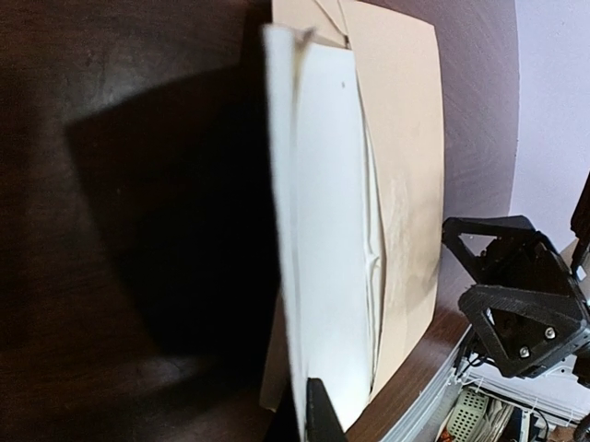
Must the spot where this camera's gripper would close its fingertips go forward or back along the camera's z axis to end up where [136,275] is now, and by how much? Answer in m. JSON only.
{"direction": "back", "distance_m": 0.029}

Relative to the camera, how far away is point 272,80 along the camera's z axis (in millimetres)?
74

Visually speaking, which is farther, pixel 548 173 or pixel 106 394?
pixel 548 173

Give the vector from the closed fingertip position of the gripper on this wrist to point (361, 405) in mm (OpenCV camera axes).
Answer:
(36, 59, 82)

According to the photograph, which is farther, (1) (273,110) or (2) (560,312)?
(2) (560,312)

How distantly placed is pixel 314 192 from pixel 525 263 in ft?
0.647

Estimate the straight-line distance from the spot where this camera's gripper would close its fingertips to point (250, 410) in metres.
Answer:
0.026

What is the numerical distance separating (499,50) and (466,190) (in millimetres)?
232

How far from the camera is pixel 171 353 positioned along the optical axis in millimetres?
74

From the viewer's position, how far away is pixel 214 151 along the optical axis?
0.072 meters

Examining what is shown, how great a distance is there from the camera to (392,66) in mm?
120

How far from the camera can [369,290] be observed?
0.463ft

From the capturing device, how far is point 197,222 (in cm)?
7.3

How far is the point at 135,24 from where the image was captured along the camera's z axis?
0.049 metres

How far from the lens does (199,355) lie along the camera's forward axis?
8.1 cm

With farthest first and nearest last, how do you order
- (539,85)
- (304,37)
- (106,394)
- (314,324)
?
(539,85)
(314,324)
(304,37)
(106,394)

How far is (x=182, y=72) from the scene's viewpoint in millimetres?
60

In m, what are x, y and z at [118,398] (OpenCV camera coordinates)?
(-0.048, 0.044, 0.063)

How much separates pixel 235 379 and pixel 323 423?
0.126 feet

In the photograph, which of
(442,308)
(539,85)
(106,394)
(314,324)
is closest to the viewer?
(106,394)

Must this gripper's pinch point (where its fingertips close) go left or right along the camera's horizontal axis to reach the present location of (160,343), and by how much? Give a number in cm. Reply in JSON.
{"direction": "left", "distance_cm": 3.8}

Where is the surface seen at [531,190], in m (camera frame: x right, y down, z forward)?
(0.494, -0.088, 0.545)

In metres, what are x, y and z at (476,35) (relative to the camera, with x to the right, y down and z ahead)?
(0.157, -0.177, 0.213)

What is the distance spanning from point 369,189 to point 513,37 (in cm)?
56.6

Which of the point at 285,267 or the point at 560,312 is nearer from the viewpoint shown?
the point at 285,267

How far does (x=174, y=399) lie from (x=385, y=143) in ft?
0.405

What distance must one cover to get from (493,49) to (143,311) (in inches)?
15.91
